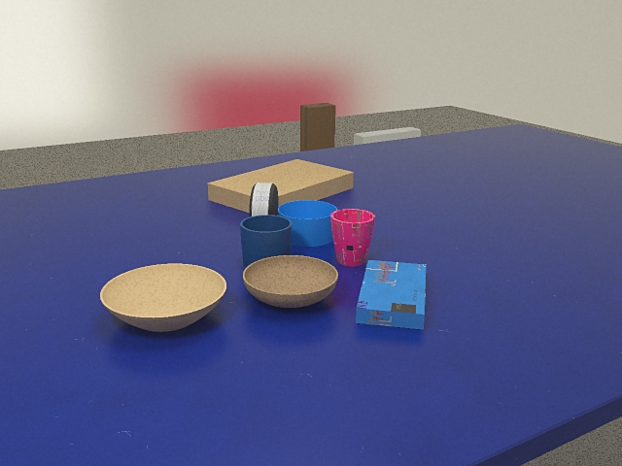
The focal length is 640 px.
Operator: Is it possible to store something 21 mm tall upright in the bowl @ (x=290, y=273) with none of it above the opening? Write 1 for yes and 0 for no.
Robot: 1
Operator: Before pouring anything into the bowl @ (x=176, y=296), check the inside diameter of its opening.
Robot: About 143 mm.
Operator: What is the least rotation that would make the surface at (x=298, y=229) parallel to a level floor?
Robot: About 89°.
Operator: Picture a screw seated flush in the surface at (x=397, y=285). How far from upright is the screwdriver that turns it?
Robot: About 0°.
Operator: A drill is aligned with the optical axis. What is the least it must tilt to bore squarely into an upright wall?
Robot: About 21°.
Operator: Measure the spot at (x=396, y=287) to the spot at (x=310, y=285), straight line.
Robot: About 115 mm.
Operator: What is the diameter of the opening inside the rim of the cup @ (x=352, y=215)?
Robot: About 57 mm.
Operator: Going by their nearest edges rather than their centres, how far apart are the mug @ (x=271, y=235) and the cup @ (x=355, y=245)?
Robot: About 57 mm.
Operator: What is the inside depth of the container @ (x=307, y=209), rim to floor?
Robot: About 41 mm.
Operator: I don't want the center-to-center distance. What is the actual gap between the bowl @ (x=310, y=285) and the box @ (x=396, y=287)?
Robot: About 32 mm.
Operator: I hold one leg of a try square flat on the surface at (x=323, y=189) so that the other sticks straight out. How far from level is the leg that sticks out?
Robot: About 0°.
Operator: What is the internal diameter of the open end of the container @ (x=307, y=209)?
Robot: About 93 mm.
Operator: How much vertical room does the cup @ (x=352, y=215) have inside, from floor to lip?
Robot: About 65 mm.
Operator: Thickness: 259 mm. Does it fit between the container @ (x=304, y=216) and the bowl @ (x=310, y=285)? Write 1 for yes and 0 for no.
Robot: 0
